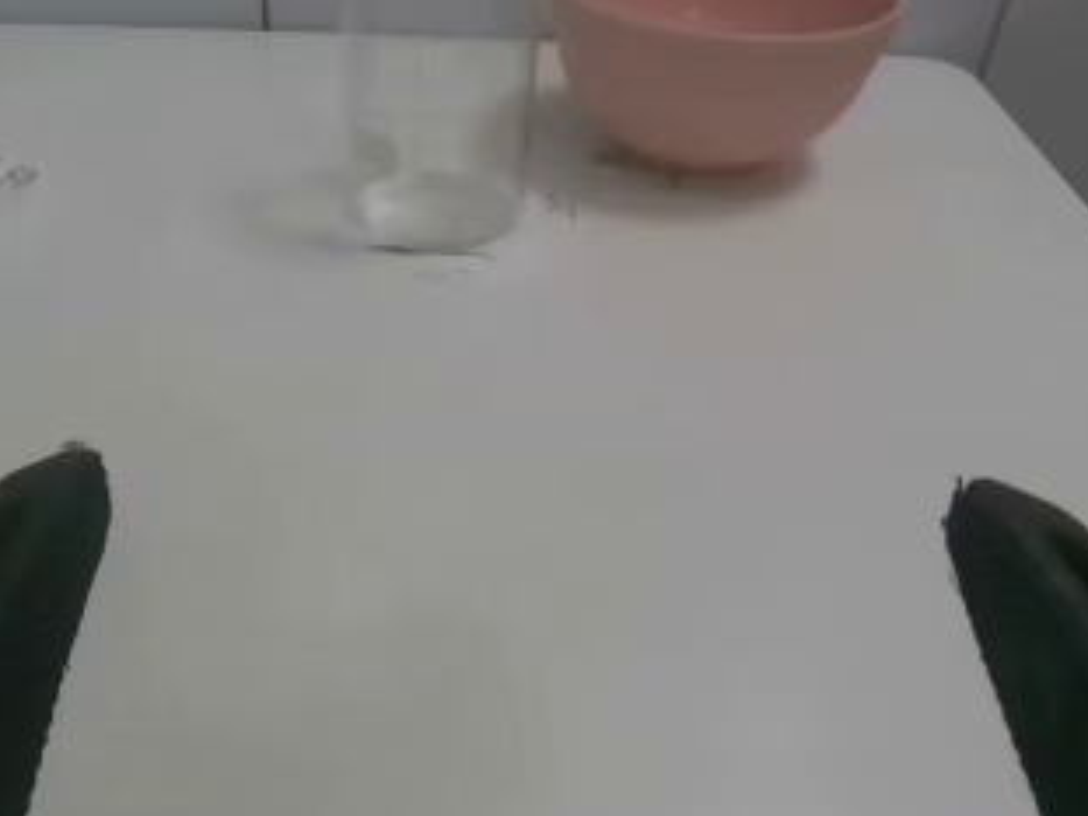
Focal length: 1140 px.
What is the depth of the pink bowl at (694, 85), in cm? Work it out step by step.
Actual size ≈ 12.8 cm
Edges: (561, 50), (883, 50)
Size in pixels = 883 − 561 = 322 px
Distance from the camera = focal length × actual size / size in pixels = 1140 × 12.8 / 322 = 45.3 cm
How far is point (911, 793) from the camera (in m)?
0.266
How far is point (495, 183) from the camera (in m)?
0.444
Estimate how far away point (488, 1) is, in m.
0.394
